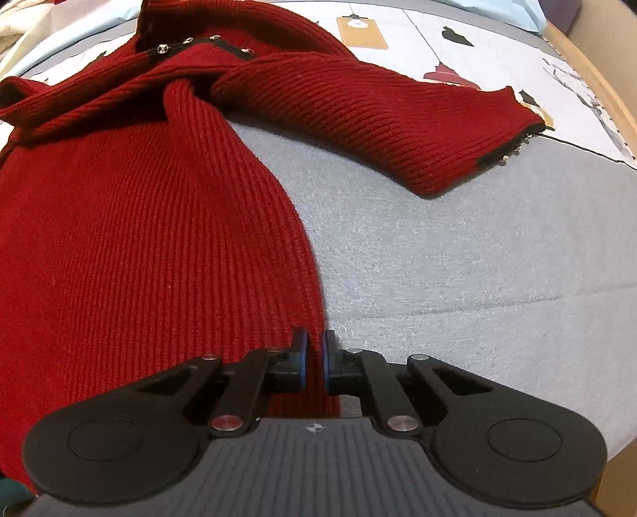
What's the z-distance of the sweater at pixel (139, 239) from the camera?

~184 mm.

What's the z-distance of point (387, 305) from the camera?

~183 mm.

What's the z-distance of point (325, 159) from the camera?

~225 mm.

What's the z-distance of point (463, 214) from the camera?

~210 mm.

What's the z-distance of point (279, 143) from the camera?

~230 mm.

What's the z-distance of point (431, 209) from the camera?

~211 mm.

